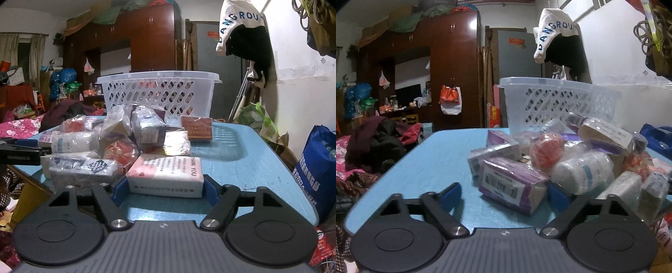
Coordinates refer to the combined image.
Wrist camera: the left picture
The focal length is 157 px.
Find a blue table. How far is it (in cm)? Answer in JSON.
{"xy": [252, 163], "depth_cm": 20.6}
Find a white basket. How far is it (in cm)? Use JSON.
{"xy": [159, 92], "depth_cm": 29.8}
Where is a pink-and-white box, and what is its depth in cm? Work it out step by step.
Pixel: (168, 174)
Edges: (126, 173), (203, 178)
Size in the image = sqrt((203 - 126)^2 + (178 - 173)^2) = 77 px
Real size ≈ 6.5 cm
Distance = focal length * real size / size in the image = 157 * 6.5 / 77 = 13.3 cm
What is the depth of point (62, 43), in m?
2.597
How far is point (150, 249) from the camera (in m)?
0.044
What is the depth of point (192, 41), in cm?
238.5
